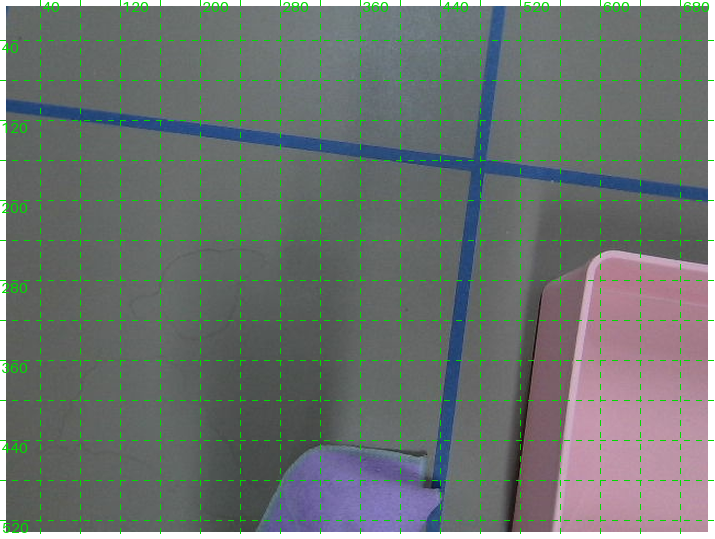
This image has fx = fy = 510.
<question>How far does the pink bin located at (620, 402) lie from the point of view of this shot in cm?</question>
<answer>37.1</answer>
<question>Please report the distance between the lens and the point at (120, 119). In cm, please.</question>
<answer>40.4</answer>
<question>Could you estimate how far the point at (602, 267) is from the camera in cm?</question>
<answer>30.6</answer>
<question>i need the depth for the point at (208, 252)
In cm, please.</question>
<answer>39.2</answer>
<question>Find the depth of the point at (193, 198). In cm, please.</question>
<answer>39.7</answer>
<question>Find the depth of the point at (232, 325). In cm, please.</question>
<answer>38.7</answer>
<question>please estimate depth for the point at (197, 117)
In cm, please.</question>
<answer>40.3</answer>
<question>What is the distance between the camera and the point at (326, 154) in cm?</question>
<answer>39.7</answer>
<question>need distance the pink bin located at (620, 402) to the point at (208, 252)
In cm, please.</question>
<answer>32.8</answer>
